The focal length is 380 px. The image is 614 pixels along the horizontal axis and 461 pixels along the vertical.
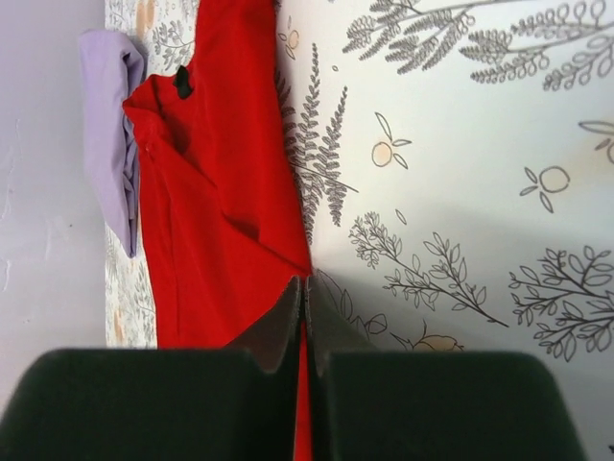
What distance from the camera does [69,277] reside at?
0.683 metres

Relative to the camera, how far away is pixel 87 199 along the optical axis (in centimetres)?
65.2

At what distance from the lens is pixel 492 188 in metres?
0.093

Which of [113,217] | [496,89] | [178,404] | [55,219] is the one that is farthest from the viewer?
[55,219]

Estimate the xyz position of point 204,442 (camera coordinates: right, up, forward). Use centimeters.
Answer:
(-0.8, -1.6, 2.9)

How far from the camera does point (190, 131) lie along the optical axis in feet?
0.803

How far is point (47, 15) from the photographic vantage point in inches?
21.06

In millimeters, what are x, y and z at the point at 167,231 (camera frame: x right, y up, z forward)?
(-106, 2, 284)

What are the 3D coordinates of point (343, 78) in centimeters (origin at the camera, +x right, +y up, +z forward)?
(1.3, 5.6, 13.4)

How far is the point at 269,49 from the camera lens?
0.526 feet

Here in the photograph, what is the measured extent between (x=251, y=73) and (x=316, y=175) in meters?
0.052

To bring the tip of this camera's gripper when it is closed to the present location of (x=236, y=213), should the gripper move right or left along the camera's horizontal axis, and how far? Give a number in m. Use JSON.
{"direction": "left", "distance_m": 0.033}

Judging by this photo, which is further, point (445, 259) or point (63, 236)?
point (63, 236)

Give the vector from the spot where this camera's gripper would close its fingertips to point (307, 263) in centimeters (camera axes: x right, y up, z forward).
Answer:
(0.1, 0.7, 0.7)

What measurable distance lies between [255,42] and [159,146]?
0.384ft

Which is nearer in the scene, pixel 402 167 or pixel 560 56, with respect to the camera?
pixel 560 56

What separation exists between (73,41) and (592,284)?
0.703 m

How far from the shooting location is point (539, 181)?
0.274 ft

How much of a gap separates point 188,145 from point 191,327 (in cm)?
12.2

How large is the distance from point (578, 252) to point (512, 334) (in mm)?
25

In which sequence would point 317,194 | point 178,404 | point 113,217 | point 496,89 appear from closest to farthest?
point 178,404 < point 496,89 < point 317,194 < point 113,217

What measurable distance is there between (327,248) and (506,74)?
8.3 cm

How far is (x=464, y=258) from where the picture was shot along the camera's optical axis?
0.327 feet

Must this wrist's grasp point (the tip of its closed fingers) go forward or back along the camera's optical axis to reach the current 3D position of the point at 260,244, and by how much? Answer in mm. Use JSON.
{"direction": "forward", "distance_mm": 22}

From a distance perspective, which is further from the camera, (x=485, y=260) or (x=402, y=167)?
(x=402, y=167)

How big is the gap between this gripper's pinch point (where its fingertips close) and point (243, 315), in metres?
0.056

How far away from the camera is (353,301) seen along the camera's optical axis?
137 millimetres
